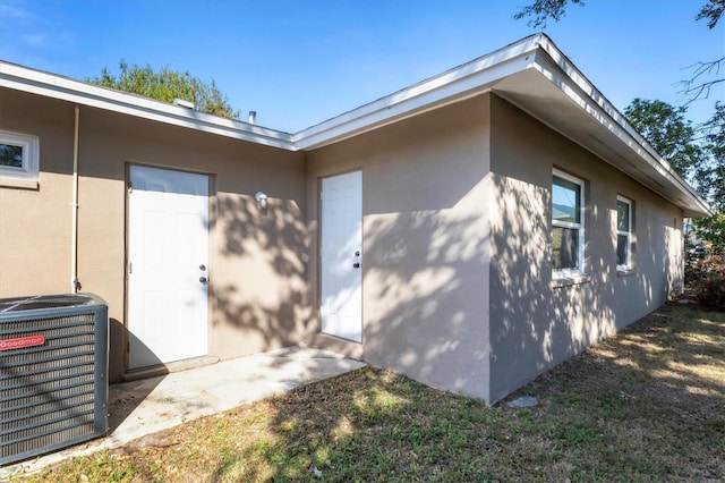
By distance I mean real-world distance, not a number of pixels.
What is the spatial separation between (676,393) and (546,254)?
5.91 feet

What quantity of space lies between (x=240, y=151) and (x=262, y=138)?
344 mm

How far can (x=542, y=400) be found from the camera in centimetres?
352

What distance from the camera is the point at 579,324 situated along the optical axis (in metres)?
5.05

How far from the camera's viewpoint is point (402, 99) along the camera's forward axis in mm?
3430

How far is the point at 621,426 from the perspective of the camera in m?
3.01

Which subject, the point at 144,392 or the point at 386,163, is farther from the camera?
the point at 386,163

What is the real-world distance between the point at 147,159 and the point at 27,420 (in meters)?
2.57

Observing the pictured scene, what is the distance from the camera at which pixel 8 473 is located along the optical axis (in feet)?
7.39

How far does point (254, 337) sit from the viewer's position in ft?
15.7

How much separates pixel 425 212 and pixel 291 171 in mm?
2194

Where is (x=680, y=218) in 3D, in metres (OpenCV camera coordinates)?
(10.03, -0.73, 11.84)

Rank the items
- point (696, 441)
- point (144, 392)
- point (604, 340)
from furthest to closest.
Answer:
1. point (604, 340)
2. point (144, 392)
3. point (696, 441)

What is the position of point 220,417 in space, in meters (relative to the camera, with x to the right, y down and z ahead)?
(-1.16, 1.44, 3.07)

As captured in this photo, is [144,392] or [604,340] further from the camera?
[604,340]

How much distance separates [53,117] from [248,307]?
274 cm

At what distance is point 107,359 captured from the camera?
2.66 meters

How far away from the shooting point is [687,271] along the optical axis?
14266 millimetres

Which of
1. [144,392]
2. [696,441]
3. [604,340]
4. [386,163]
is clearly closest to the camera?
[696,441]

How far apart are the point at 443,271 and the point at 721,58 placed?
150 inches

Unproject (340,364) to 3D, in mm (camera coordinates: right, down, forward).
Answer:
(-262, 1456, 4445)

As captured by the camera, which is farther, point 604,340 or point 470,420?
point 604,340

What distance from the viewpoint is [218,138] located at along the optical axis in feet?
14.7
